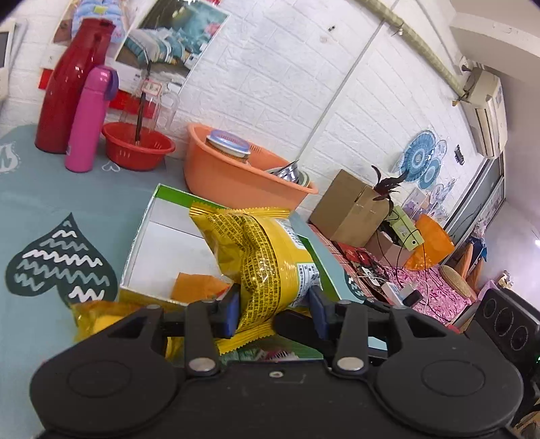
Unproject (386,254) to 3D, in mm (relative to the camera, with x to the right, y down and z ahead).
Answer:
(478, 101, 1023)

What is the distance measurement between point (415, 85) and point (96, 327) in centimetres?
121.3

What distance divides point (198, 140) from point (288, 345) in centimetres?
38.9

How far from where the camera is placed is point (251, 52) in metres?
0.540

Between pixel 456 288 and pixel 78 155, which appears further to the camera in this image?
pixel 456 288

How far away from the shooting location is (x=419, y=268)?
1262mm

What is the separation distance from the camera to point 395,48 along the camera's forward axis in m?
0.671

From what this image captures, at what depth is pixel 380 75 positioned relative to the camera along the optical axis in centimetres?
73.2

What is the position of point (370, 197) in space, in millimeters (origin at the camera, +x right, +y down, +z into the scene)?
(344, -125, 876)

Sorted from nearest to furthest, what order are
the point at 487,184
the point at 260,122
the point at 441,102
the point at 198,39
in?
the point at 198,39 < the point at 260,122 < the point at 441,102 < the point at 487,184

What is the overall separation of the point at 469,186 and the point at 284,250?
2335mm

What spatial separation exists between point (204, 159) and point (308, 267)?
38.9 centimetres

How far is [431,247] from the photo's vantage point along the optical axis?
1.210 meters

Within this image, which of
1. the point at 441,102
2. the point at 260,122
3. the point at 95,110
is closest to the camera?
the point at 95,110

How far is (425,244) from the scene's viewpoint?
1220mm

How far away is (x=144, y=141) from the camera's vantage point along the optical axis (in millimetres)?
516

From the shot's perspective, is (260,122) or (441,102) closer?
(260,122)

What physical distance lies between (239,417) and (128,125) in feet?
2.032

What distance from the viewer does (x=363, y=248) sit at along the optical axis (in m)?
1.066

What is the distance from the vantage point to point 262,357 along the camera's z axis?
22.4 centimetres

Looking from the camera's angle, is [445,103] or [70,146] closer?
[70,146]

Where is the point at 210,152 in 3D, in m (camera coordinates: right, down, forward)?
(-0.121, -0.142, 0.431)

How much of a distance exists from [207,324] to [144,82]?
53.9 cm
